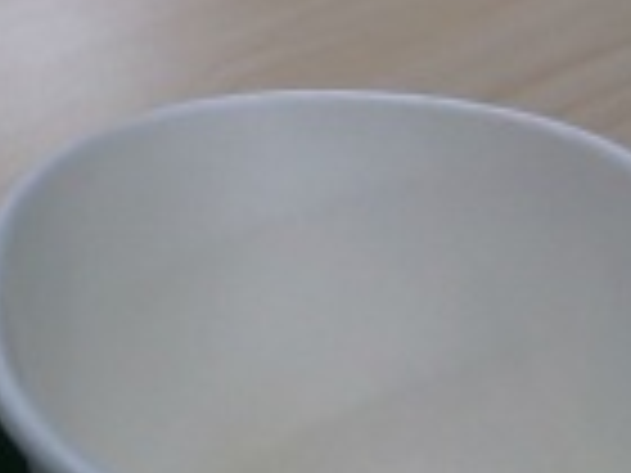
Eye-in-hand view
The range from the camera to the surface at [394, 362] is 10 centimeters.
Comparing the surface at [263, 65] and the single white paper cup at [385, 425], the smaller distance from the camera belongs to the single white paper cup at [385, 425].
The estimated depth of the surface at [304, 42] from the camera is 29 centimeters.
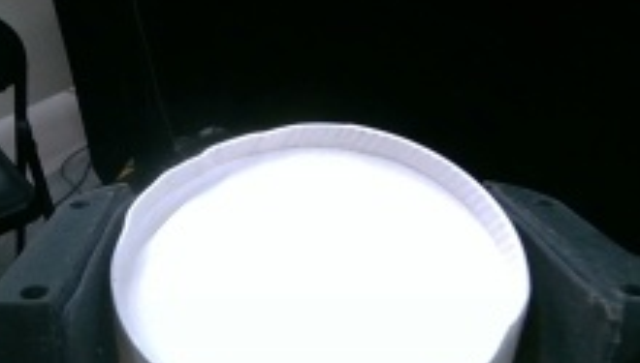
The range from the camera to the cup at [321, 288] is 8 centimeters.
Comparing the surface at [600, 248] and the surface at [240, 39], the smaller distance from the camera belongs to the surface at [600, 248].
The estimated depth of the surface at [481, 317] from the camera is 8 centimeters.
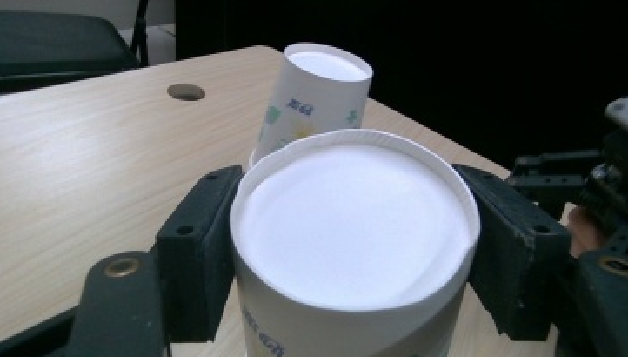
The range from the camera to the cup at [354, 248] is 8 centimeters.
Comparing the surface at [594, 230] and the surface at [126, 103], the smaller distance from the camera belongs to the surface at [594, 230].
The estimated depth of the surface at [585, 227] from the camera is 25 centimeters.
